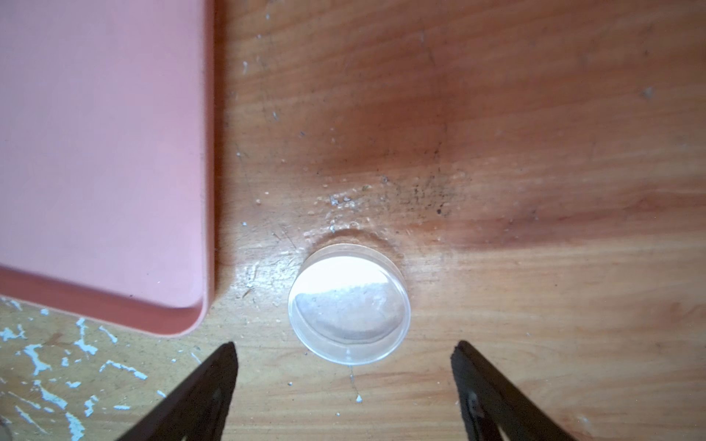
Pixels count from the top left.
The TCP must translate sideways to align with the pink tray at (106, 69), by 10.9 cm to the left.
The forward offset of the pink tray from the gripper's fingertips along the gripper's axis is 6.3 cm.
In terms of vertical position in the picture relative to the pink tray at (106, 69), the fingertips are further down.
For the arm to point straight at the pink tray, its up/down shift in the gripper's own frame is 9.3 cm up.
